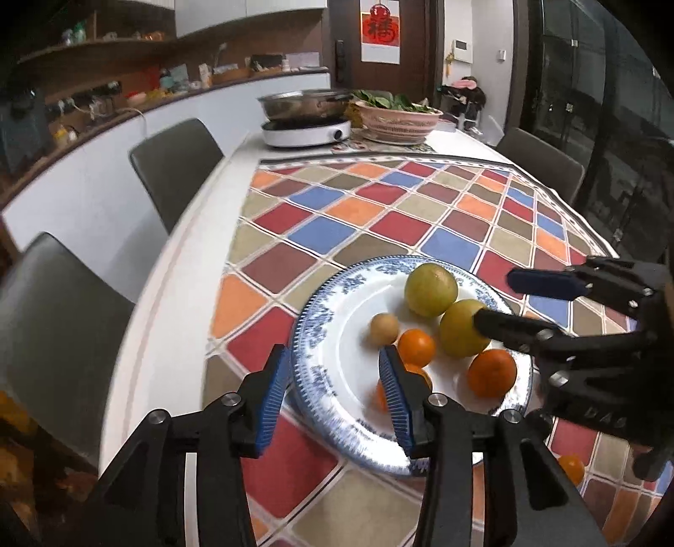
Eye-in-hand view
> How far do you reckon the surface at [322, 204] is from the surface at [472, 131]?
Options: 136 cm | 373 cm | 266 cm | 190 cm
190 cm
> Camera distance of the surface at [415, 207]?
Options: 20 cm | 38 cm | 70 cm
38 cm
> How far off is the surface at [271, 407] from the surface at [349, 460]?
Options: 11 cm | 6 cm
11 cm
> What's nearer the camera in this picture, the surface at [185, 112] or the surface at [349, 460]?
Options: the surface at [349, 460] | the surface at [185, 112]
the surface at [349, 460]
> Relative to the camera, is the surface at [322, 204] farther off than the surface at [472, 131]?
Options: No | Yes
No
